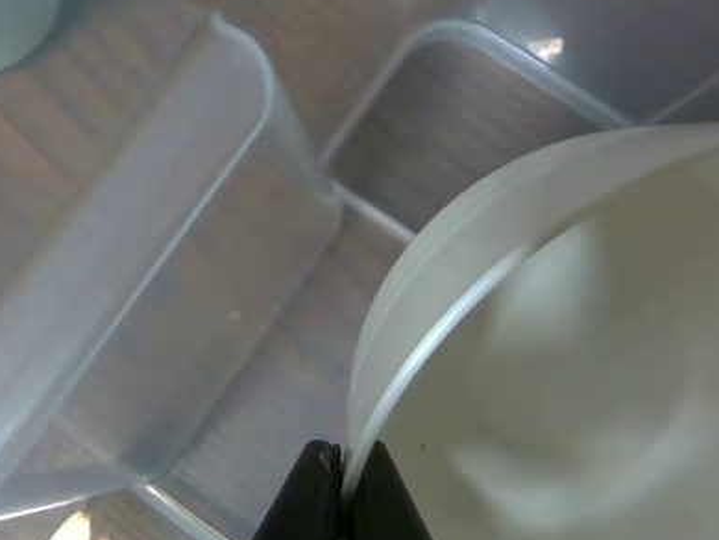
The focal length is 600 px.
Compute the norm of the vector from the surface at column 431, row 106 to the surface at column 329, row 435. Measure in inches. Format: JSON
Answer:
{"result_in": 4.2}
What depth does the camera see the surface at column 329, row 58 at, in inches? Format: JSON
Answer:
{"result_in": 7.7}
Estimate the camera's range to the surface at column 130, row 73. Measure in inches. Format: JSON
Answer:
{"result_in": 7.6}
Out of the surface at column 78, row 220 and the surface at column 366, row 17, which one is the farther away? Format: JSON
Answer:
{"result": "surface at column 366, row 17"}
